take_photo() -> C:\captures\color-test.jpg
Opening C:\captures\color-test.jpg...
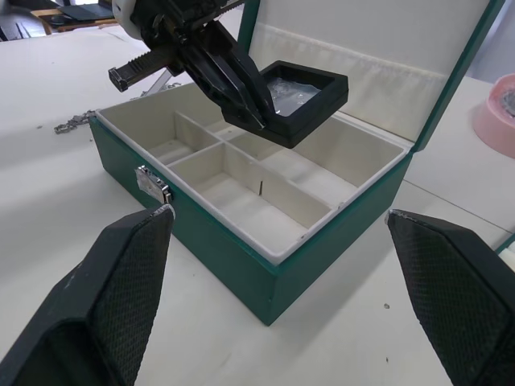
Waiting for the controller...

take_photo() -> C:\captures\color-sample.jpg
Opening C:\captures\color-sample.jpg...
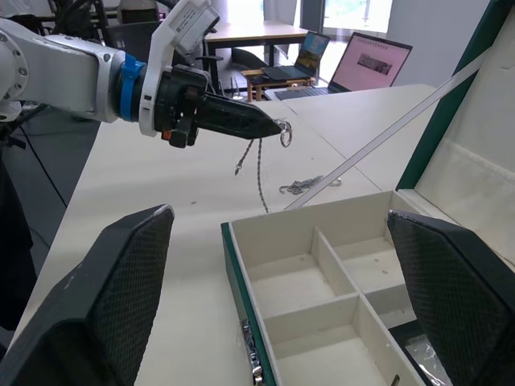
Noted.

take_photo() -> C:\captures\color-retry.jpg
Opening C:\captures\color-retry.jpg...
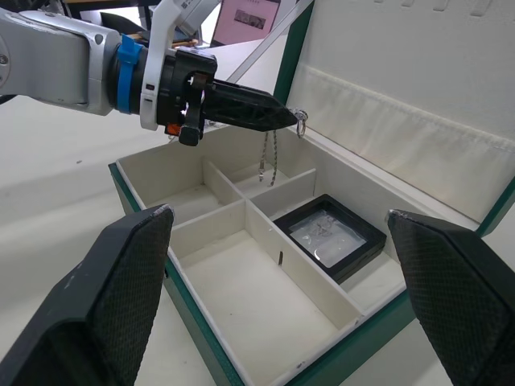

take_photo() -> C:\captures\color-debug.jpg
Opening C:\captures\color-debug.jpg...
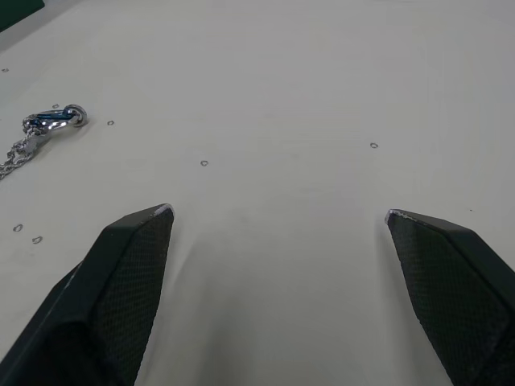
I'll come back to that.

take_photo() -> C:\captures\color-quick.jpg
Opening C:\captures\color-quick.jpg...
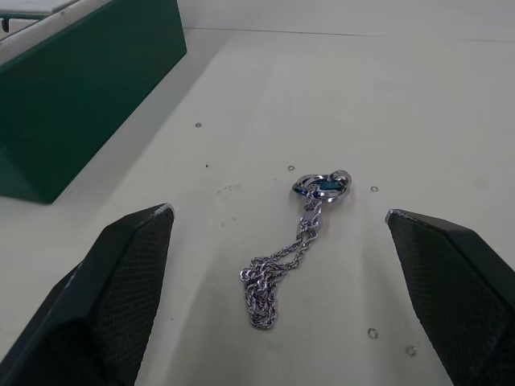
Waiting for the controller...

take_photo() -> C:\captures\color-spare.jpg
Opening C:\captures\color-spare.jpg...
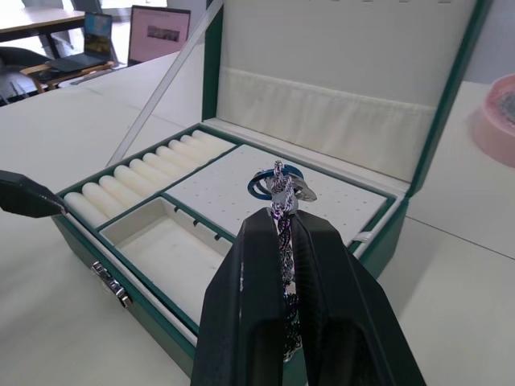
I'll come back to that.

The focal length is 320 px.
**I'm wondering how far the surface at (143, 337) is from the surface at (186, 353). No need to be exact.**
0.08m

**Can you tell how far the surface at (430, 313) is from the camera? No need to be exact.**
0.21m

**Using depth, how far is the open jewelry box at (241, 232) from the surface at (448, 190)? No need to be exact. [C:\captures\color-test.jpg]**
0.25m

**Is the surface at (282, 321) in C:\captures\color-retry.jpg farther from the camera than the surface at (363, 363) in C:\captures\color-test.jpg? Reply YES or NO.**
YES

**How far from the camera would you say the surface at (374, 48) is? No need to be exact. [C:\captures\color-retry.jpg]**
0.26m

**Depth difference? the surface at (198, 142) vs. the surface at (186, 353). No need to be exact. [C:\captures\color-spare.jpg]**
0.16m

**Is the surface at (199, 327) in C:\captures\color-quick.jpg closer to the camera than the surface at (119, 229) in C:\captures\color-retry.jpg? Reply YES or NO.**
NO

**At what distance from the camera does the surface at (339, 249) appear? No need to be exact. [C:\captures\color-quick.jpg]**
0.12m

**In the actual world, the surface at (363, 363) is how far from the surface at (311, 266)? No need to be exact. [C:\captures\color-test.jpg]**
0.06m

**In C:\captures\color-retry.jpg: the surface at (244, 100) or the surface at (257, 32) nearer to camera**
the surface at (244, 100)

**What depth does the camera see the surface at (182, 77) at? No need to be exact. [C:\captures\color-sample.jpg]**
0.26m

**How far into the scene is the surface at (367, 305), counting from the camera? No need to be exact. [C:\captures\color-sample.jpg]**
0.22m

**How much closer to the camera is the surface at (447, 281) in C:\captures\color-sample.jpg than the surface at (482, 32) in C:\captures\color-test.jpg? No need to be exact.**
0.15m

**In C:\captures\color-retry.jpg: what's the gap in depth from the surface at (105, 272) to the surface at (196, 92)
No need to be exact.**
0.16m

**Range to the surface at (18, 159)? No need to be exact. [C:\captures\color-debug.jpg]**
0.14m

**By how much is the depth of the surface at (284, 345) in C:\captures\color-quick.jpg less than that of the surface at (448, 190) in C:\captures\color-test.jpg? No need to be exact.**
0.22m

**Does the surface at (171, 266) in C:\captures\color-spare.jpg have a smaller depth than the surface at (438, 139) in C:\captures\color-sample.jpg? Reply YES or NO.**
YES

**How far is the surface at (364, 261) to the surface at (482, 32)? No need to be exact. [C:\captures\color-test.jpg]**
0.19m

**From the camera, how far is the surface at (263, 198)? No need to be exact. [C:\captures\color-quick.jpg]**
0.14m

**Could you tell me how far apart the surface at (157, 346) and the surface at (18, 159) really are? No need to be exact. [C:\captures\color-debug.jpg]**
0.11m

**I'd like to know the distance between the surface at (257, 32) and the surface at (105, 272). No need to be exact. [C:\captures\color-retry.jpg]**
1.18m

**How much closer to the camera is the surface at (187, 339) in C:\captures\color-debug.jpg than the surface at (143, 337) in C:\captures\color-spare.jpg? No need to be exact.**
0.13m

